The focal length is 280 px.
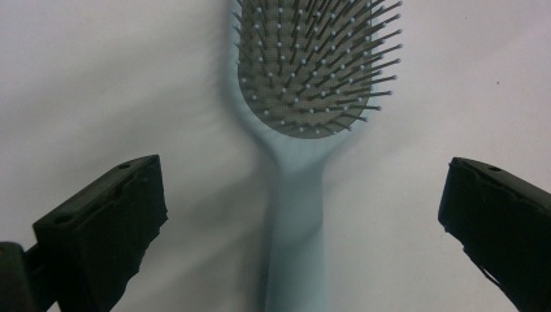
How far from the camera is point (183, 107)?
0.461ft

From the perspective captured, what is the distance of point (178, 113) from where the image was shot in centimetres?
14.0

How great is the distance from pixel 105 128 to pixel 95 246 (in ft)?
0.30

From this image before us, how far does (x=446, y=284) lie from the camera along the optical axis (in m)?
0.15

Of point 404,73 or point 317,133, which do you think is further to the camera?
point 404,73

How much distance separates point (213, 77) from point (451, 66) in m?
0.13

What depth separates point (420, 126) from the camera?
155 millimetres

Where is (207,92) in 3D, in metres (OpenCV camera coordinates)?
(-0.035, -0.032, 0.142)

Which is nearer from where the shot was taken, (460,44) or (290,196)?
(290,196)

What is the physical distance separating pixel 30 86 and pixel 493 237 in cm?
19.1

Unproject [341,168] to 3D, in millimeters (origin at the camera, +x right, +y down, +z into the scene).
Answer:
(34, 6, 148)

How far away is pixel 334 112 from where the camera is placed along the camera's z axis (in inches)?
5.09

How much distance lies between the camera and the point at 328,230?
146 mm

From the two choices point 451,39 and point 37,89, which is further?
point 451,39

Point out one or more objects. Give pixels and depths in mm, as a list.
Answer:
- blue hairbrush (306, 130): 129 mm

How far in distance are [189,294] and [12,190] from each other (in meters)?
0.10

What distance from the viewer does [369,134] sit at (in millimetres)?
151

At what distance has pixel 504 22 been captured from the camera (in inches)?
6.48
